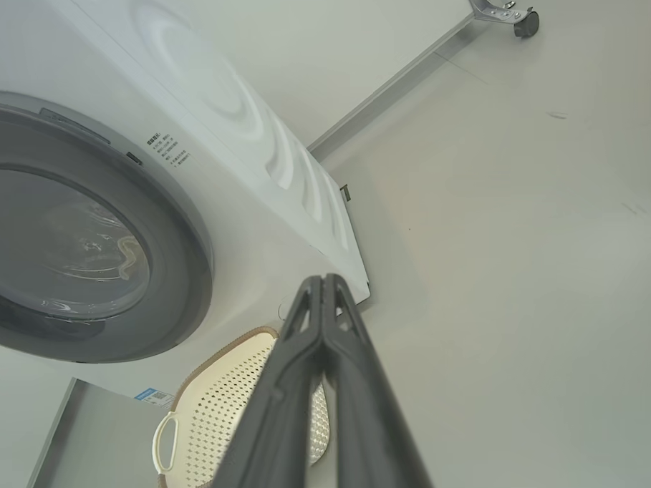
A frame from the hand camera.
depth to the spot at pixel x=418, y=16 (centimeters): 93.4
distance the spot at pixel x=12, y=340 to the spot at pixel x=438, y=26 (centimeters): 114.8
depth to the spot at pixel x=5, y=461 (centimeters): 95.6
